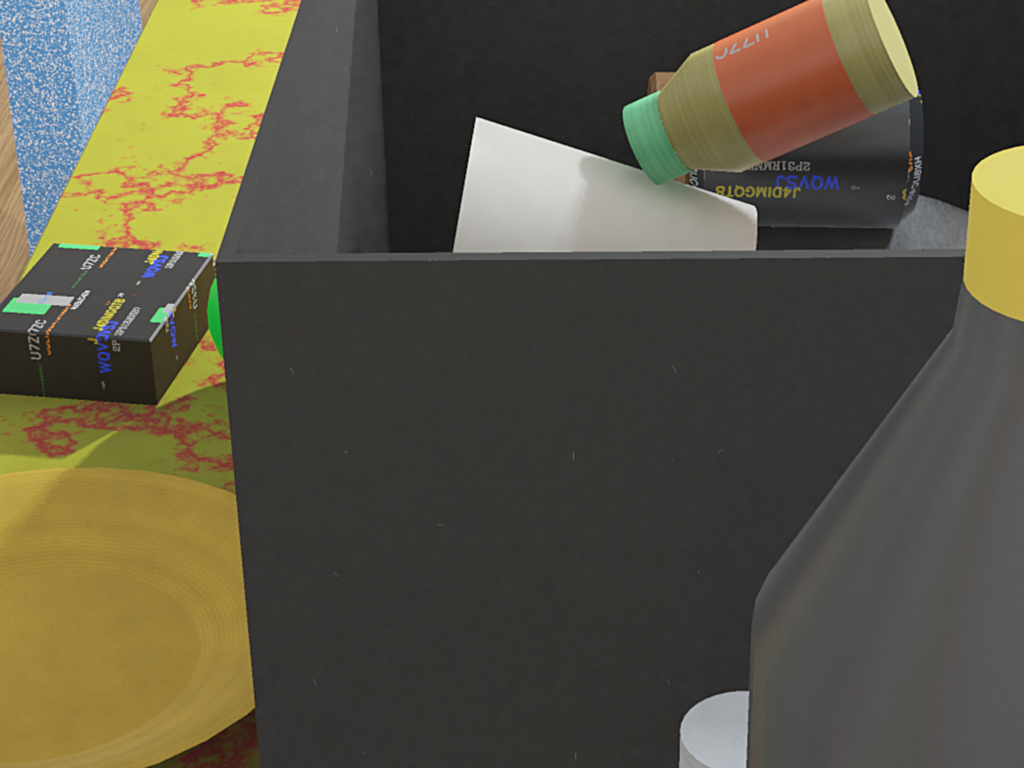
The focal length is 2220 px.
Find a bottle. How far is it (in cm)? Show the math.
Pixel: (773, 89)
Opposite edges: (632, 147), (899, 33)
Size in pixels = √((899 − 632)² + (147 − 33)²) = 290 px
Real size ≈ 9.8 cm
Distance from the camera = focal length × real size / size in pixels = 2220 × 9.8 / 290 = 75.0 cm
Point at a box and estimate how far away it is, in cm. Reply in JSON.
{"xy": [104, 323], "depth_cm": 91.2}
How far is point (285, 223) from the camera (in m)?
0.609
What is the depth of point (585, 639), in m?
0.563
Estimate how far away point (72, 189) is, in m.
1.113
